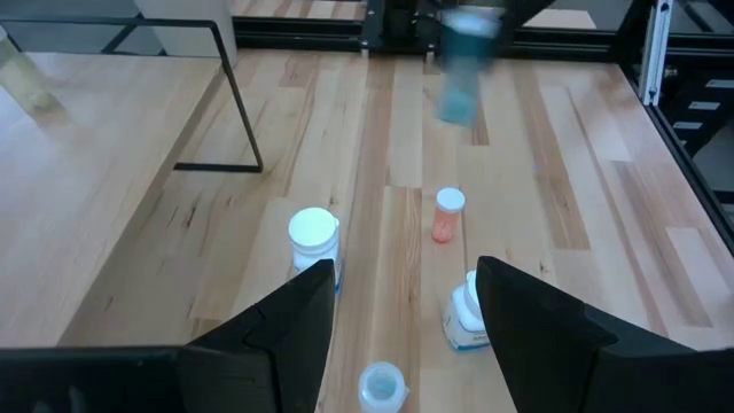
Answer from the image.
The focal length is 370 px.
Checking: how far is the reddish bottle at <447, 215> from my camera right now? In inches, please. 13.8 in.
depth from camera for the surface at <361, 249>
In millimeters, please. 386 mm.
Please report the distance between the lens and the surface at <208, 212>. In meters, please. 0.415 m.
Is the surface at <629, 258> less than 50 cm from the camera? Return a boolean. True
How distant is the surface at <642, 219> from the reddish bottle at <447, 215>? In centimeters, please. 23.5 cm.
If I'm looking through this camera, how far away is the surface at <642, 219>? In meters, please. 0.407 m.
